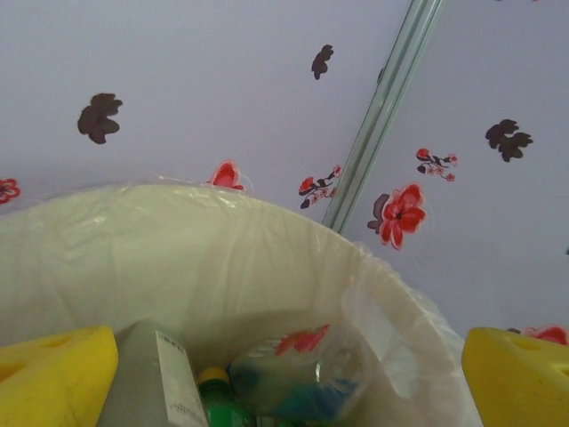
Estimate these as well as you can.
To nudge the liner seen at 223,241 with the gripper, which way should the gripper head, left or right, from the camera's view? Answer: Left
After mirroring the image left-to-right, on which side of the gripper, left or right, would the liner seen at 223,241 sit? Answer: Right
